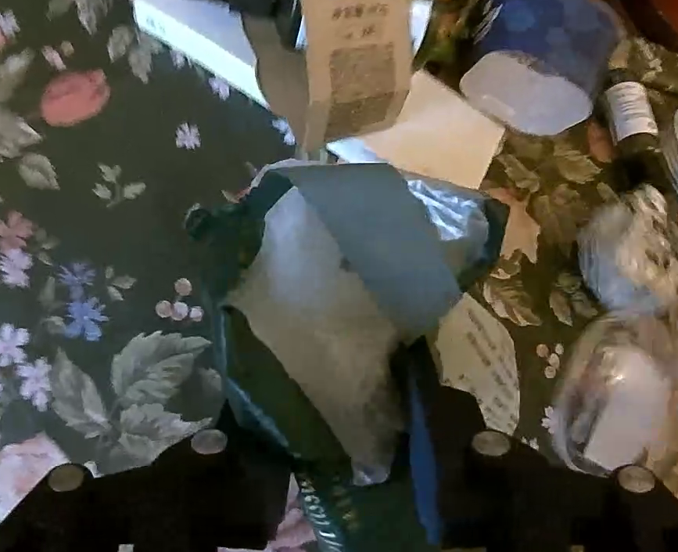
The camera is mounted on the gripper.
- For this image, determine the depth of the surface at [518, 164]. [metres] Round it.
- The surface at [518, 164] sits about 0.20 metres away.
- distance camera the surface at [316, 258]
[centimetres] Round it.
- Approximately 9 centimetres.
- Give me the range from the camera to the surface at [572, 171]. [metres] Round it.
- Depth: 0.21 metres.
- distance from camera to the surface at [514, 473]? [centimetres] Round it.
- I'd say 7 centimetres.
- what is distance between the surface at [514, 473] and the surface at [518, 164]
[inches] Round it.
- 6 inches
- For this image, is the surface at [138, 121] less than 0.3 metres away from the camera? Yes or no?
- yes
